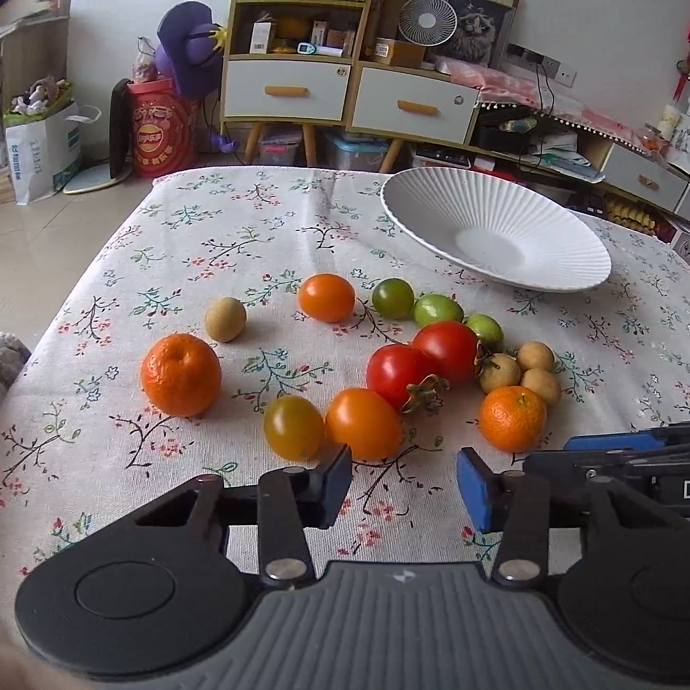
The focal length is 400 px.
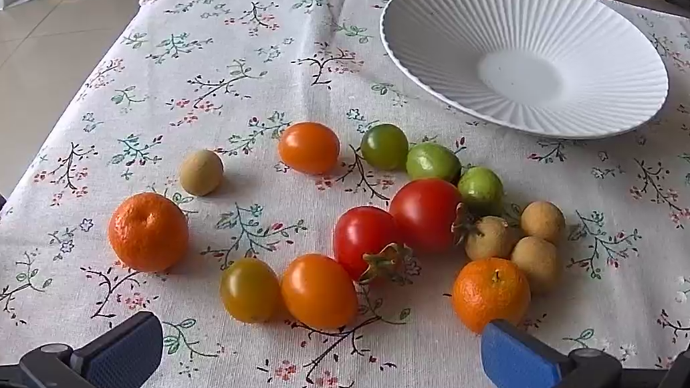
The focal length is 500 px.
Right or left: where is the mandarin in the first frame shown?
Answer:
left
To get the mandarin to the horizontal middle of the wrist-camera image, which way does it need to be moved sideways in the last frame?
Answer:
left
